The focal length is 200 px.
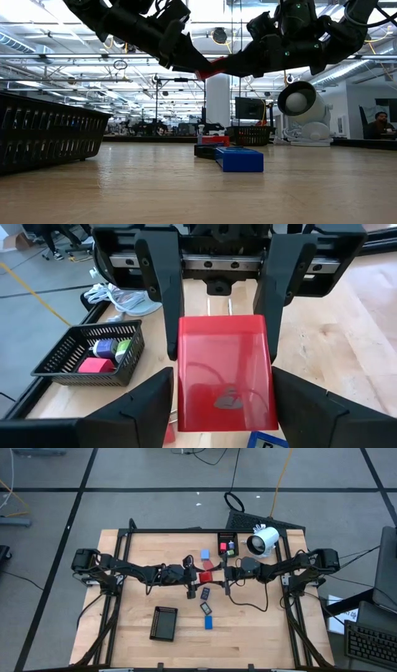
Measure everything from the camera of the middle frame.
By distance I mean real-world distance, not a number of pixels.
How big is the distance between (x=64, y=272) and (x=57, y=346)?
4.023m

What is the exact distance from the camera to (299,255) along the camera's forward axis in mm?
126

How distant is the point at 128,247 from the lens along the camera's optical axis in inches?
5.74

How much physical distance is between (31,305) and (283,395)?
3.703 meters

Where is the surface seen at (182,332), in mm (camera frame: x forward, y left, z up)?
(104, 9, 3)

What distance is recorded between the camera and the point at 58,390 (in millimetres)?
341

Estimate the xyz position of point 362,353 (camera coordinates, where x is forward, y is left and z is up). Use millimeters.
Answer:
(268, -219, -20)

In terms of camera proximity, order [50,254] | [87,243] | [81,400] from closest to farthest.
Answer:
[81,400], [87,243], [50,254]

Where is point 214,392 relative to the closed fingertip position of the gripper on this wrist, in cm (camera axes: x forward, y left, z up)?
(-1.5, 0.4, -0.6)

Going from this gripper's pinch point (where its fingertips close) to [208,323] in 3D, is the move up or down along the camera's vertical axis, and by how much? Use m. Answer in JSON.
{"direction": "up", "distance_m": 0.027}

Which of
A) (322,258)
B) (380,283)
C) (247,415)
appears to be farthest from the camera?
(380,283)

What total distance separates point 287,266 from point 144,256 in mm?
93

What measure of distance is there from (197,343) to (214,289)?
0.084 metres

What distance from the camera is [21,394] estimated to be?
0.329 meters

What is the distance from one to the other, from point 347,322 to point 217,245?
27.5 cm

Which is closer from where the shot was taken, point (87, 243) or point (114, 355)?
point (114, 355)

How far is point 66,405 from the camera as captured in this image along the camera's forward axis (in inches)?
12.40

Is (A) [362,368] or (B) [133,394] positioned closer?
(B) [133,394]

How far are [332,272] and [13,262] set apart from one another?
6164 mm

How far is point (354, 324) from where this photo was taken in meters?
0.303

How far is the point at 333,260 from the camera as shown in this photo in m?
0.143

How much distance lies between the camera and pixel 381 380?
0.237 m

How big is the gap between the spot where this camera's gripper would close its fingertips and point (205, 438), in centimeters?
16.0

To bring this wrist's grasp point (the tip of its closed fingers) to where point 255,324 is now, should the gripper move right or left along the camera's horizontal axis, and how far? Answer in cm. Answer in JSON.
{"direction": "right", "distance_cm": 1.8}

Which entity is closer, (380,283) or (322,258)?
(322,258)

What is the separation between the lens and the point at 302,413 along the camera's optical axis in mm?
75

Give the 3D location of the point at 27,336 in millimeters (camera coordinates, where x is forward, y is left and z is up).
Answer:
(2247, 1952, 23)
